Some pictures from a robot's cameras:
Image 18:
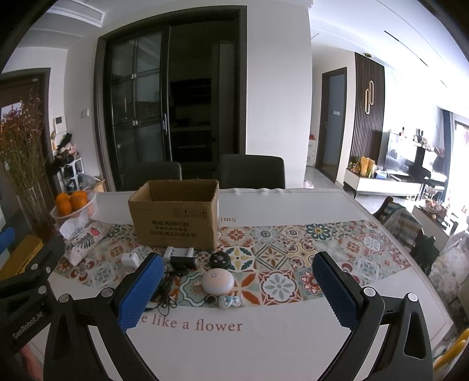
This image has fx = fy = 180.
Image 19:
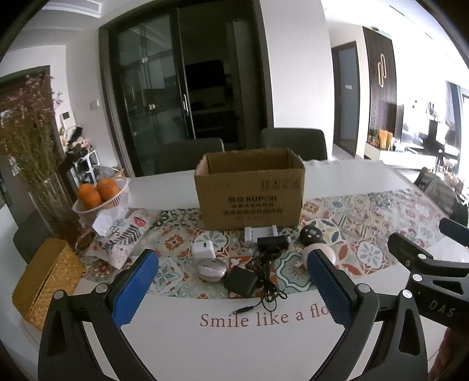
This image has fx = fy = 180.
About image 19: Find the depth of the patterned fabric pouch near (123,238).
about 37.2 cm
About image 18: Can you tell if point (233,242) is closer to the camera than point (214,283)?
nope
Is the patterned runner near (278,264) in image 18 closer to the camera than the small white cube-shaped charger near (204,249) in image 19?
nope
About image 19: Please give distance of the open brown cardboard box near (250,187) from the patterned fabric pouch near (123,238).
about 32.2 cm
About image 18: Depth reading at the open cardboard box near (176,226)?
about 43.4 cm
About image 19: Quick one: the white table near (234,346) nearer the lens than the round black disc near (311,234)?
yep
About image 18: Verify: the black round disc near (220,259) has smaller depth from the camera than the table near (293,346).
nope
